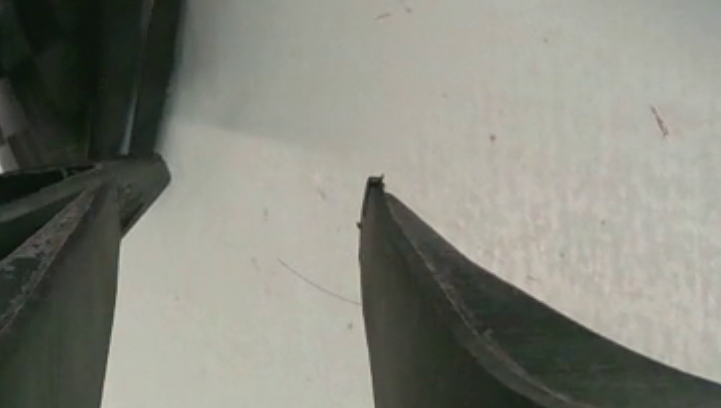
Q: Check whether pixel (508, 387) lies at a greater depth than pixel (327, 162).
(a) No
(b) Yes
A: (a) No
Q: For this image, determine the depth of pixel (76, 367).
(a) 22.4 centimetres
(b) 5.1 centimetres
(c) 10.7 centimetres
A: (c) 10.7 centimetres
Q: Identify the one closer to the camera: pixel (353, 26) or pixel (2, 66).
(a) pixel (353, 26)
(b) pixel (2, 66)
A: (a) pixel (353, 26)
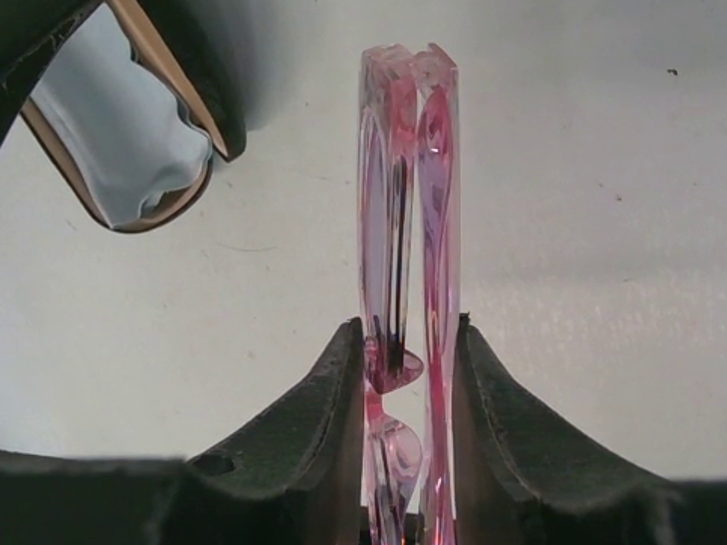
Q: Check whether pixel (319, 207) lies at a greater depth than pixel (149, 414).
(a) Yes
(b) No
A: (b) No
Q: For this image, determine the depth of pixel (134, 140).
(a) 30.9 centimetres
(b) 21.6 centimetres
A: (a) 30.9 centimetres
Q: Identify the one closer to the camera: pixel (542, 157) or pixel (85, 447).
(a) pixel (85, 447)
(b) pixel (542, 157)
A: (b) pixel (542, 157)
